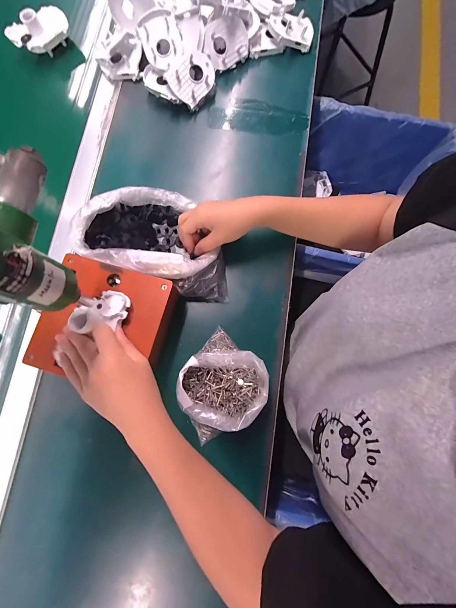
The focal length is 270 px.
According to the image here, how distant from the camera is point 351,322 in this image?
277 millimetres

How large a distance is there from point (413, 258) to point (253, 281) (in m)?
0.22

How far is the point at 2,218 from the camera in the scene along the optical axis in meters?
0.19

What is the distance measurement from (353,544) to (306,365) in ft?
0.62

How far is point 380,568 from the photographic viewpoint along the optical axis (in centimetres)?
19.6

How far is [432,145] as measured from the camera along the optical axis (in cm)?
67.8

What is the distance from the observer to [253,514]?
0.29m

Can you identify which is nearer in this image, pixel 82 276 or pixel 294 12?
pixel 82 276

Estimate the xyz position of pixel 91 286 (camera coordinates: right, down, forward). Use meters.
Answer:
(-0.177, -0.022, 0.348)

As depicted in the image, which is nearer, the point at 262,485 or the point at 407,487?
the point at 407,487

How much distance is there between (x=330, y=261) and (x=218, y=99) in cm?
38.9

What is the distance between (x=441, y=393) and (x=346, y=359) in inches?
3.75

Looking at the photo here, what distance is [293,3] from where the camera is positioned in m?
0.49

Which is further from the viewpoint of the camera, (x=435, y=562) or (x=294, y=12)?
(x=294, y=12)

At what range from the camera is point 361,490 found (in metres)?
0.23

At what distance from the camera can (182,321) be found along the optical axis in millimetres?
409

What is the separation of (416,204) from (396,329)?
5.73 inches

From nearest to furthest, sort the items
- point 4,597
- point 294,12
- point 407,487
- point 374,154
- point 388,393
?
point 407,487 → point 388,393 → point 4,597 → point 294,12 → point 374,154

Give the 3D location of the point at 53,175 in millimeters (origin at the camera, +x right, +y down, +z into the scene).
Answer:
(-706, -521, 1084)

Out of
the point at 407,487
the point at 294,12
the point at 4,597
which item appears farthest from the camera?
the point at 294,12

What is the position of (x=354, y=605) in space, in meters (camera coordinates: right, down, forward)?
(0.101, 0.242, 0.214)

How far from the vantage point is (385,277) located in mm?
256

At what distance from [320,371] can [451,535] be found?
18.5cm
